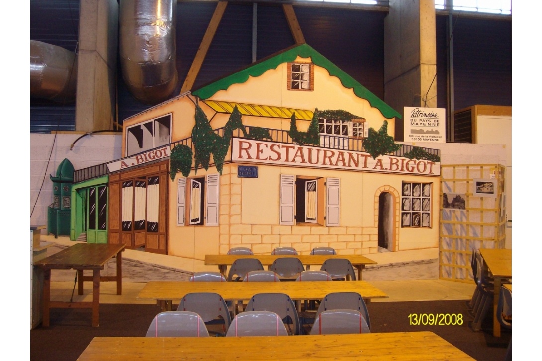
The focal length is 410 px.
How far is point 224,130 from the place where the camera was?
22.1 ft

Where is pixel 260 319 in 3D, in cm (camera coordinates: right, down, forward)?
(-7, 94, 277)

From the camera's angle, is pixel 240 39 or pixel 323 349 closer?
pixel 323 349

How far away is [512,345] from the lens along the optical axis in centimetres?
283

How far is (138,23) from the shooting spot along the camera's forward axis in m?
6.66

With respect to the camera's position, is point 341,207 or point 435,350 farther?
point 341,207

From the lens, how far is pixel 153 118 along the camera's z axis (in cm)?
711

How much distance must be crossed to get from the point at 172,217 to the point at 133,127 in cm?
172

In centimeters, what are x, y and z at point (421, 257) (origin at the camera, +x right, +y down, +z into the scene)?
(269, 139, 732)

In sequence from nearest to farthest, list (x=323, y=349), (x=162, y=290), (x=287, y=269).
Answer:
(x=323, y=349) < (x=162, y=290) < (x=287, y=269)

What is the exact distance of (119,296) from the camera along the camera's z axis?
602 centimetres

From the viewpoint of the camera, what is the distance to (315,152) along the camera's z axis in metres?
7.03

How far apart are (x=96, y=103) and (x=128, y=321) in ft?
13.0

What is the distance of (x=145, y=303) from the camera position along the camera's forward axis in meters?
5.70

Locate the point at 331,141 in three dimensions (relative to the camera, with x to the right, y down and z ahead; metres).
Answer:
(1.05, -0.67, 7.09)

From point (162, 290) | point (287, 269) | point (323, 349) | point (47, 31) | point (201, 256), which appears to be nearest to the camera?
point (323, 349)

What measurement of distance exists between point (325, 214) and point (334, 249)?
607mm

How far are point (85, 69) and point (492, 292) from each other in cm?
704

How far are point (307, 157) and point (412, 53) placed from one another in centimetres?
318

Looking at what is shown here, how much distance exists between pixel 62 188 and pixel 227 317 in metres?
4.87

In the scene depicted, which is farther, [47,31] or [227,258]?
[47,31]

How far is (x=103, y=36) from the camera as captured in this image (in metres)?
7.23

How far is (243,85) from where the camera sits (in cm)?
688
